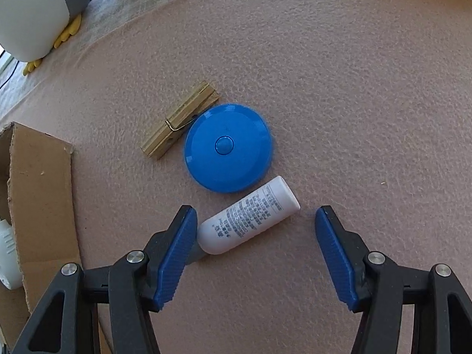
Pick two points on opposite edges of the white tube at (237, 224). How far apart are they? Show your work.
Physical span ≈ 2.0 cm
Edges: (227, 207), (247, 241)
Span in the image = √((247 − 227)² + (241 − 207)²) = 39 px
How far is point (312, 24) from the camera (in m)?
0.151
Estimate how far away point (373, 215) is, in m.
0.115
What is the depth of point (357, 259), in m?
0.074
